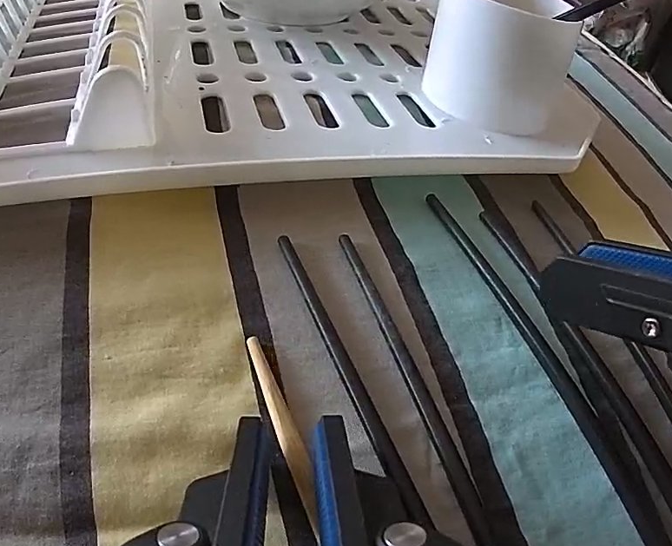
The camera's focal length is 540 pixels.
1. At what distance from the camera does pixel (326, 103) appear?
Options: 23.0 cm | 39.4 cm | 13.4 cm
23.0 cm
2. Which one is closer up, pixel (4, 204) or pixel (445, 507)?
Options: pixel (445, 507) | pixel (4, 204)
pixel (445, 507)
3. At what distance from the camera does pixel (156, 369) appear?
Options: 8.5 cm | 13.5 cm | 21.4 cm
13.5 cm
4. What distance separates pixel (206, 380) from the camera?
Options: 22.4 cm | 13.6 cm
13.6 cm
5. how far away is pixel (620, 224) from the camera in this shot
Options: 22.7 cm | 45.4 cm | 11.4 cm
22.7 cm
6. camera to pixel (163, 353) distance pls
Options: 22.9 cm | 13.9 cm | 5.1 cm | 8.4 cm
13.9 cm
